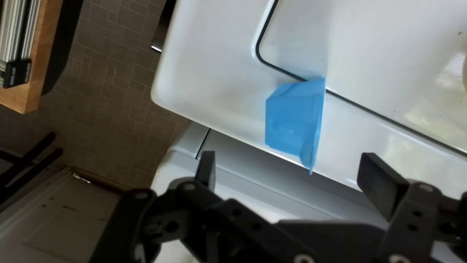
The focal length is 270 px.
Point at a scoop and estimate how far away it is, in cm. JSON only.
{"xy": [294, 118], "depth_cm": 21.3}
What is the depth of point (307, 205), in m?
0.353
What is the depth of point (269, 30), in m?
0.252
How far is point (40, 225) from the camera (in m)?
1.163
